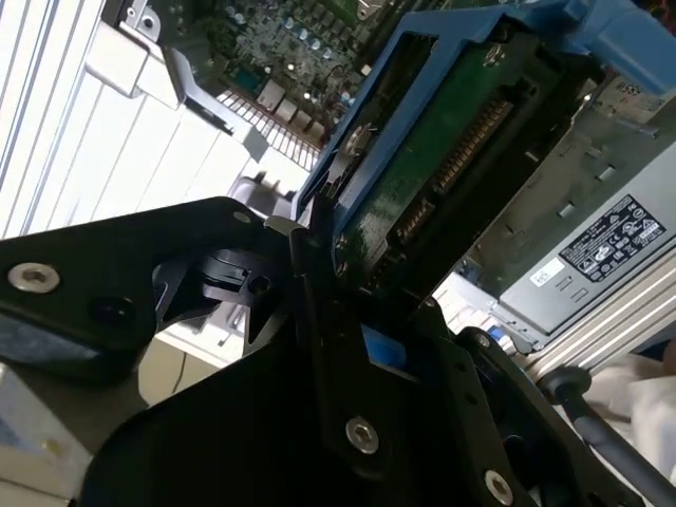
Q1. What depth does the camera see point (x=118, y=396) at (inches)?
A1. ~2.6 inches

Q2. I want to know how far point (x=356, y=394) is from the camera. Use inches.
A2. ~2.9 inches

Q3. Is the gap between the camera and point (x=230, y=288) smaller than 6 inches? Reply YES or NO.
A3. YES

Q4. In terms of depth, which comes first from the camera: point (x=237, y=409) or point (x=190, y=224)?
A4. point (x=237, y=409)

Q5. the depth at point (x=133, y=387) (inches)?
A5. ~2.7 inches

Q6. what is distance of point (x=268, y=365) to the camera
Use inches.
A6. ~3.2 inches

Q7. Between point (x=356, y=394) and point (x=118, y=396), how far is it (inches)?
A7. ~1.6 inches

